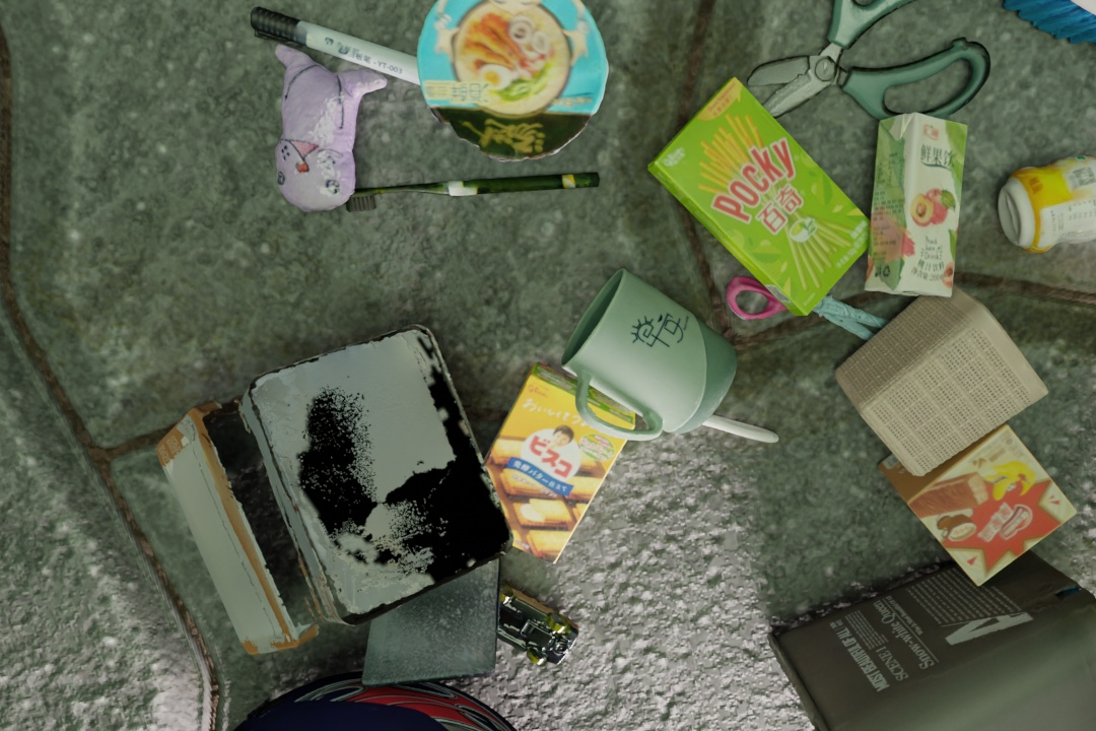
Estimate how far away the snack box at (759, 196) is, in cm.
66.7
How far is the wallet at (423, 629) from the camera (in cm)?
70.5
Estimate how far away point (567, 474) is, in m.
0.696
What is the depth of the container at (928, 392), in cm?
68.2
